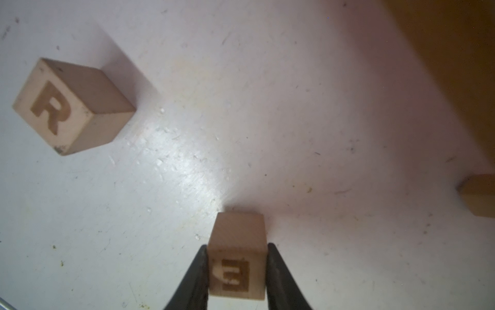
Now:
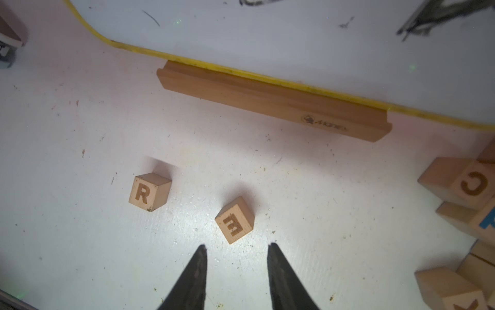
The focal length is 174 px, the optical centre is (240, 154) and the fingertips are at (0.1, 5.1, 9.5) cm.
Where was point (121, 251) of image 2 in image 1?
[7, 173]
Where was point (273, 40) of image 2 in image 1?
out of view
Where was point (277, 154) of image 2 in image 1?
[345, 181]
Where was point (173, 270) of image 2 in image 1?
[92, 240]
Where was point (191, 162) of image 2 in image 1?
[189, 98]
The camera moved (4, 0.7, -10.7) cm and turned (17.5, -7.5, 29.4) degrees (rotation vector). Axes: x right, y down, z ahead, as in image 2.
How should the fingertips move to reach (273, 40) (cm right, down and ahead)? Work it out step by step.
Match in image 1: out of view, so can't triangulate
Depth by eye ≈ 12.1 cm
Right of the camera ≈ 2.3 cm
Down from the camera ≈ -7.4 cm
From the fingertips = (right, down, depth) - fingertips = (2.3, -7.4, 12.1) - (0.1, 5.1, 9.5) = (2.2, -12.5, 2.6) cm
Between the fingers? no
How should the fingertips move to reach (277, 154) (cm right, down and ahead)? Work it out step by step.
Match in image 1: (345, 181)
Lens distortion: small
With the camera's turn undone = (345, 181) rotated by (-17.5, 7.5, -29.4) degrees = (399, 170)
Parallax in x = 399 - 277 = 122 px
Pixels from centre = 399 - 240 = 159 px
Depth = (focal length · move right - pixels from centre · move ahead) / parallax = (174 · 4 - 159 · (-10.7)) / 122 = (696 - (-1701.3)) / 122 = 2397.3 / 122 = 19.7 cm
Right of the camera = (x - centre x) · depth / focal length = (277 - 240) · 19.7 / 174 = 4.2 cm
Down from the camera = (y - centre y) · depth / focal length = (154 - 154) · 19.7 / 174 = 0.0 cm
From the fingertips = (right, down, depth) - fingertips = (4.2, 0.0, 19.7) - (0.1, 5.1, 9.5) = (4.1, -5.1, 10.2) cm
Between the fingers? no
